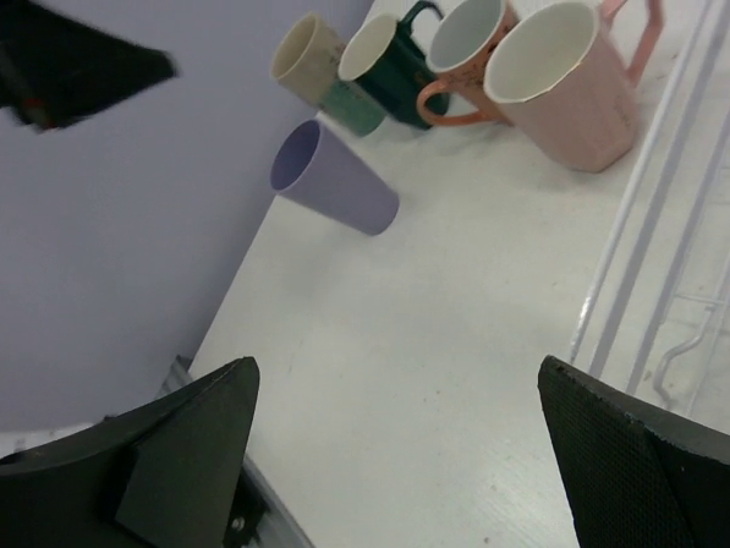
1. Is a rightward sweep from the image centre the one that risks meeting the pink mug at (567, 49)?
Yes.
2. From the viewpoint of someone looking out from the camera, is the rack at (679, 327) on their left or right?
Right.
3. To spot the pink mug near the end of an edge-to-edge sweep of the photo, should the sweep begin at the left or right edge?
Left.
